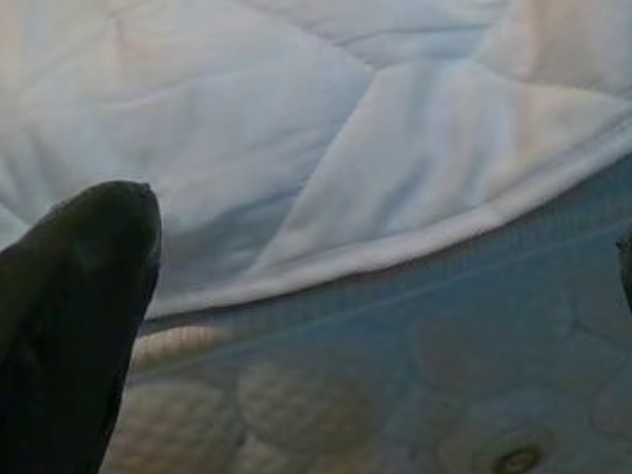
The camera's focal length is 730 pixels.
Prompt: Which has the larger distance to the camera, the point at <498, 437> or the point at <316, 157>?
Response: The point at <498, 437>.

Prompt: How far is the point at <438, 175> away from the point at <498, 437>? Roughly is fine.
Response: 14 centimetres.

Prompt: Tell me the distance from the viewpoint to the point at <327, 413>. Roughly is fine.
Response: 29 centimetres.

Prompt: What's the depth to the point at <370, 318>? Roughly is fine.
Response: 27 centimetres.

